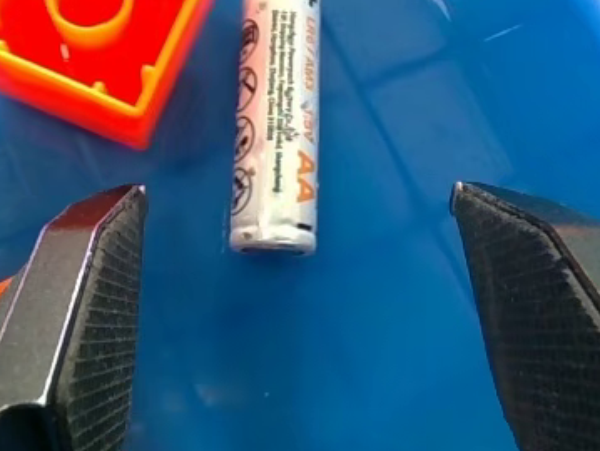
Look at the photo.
Could you check which is nearer to the camera, the spot at pixel [525, 231] or the spot at pixel [433, 229]?
The spot at pixel [525, 231].

Camera-to-spot at pixel [579, 111] range?
Roughly 145 mm.

Give me the range from the camera to the spot at pixel [279, 157].
Roughly 117 mm.

in the picture how much farther away the spot at pixel [470, 60] is than the spot at pixel [306, 211]
Roughly 25 mm.

What is the direct line distance between the spot at pixel [306, 211] and the spot at pixel [525, 231]?
Roughly 42 mm.

